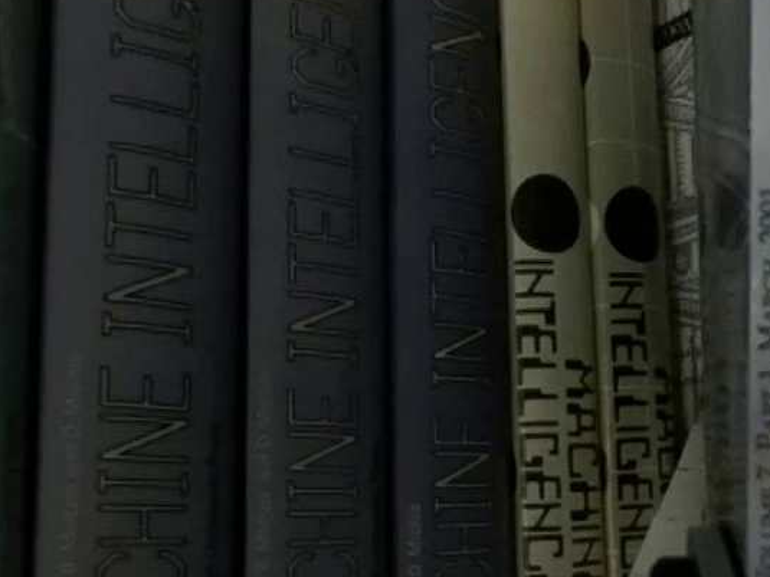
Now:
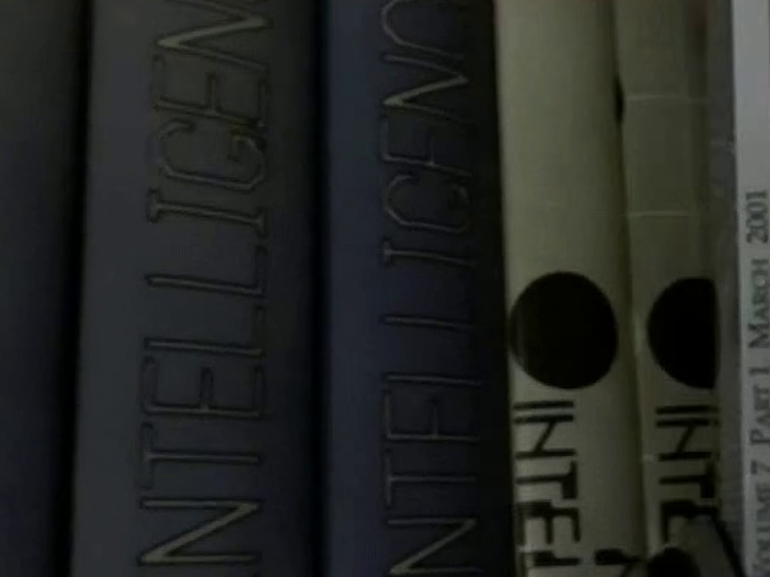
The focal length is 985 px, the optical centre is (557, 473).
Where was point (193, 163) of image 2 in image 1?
[318, 76]
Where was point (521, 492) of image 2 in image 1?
[518, 318]
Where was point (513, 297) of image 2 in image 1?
[512, 187]
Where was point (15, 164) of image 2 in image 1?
[217, 67]
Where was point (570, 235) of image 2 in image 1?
[551, 149]
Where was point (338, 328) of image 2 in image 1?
[402, 195]
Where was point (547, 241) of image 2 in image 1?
[536, 151]
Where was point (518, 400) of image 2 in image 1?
[517, 258]
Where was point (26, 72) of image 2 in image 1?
[222, 7]
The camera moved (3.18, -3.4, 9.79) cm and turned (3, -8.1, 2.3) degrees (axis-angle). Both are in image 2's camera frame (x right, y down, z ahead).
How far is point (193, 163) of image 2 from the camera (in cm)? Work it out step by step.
Same point in image 1: (318, 76)
Lens distortion: small
Without the rotation = (318, 76) rotated by (-3, 8.1, -2.3) degrees = (451, 150)
Shift in x = 451 - 193 = 258 px
Pixels from centre = 451 - 557 = -106 px
Depth = (focal length * move right - pixels from centre * move ahead) / shift = (985 * 3.18 - (-106) * 9.79) / 258 = (3132.3 - (-1037.74)) / 258 = 4170.04 / 258 = 16.2 cm
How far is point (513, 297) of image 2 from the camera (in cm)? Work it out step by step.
Same point in image 1: (512, 187)
Lens distortion: small
Without the rotation = (512, 187) rotated by (-3, 8.1, -2.3) degrees = (641, 241)
Shift in x = 641 - 513 = 128 px
Pixels from centre = 641 - 557 = 84 px
Depth = (focal length * move right - pixels from centre * move ahead) / shift = (985 * 3.18 - 84 * 9.79) / 128 = (3132.3 - 822.36) / 128 = 2309.94 / 128 = 18.0 cm
